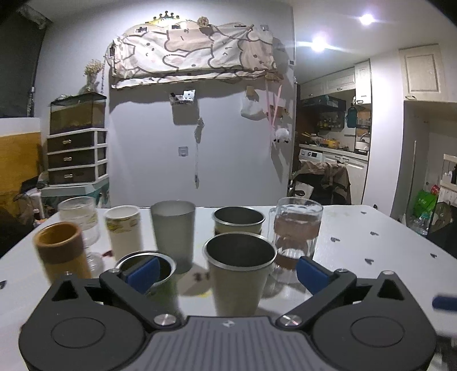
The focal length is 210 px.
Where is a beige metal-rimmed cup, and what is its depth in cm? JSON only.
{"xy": [238, 271], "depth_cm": 20.9}
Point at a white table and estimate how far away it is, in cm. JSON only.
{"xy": [371, 257], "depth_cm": 39.8}
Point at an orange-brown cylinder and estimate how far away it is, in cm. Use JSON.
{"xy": [61, 251], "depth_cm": 18.8}
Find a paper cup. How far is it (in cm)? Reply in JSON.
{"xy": [124, 231], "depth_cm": 31.7}
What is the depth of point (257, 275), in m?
0.218
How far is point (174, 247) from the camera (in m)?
0.328
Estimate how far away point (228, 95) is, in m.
1.111
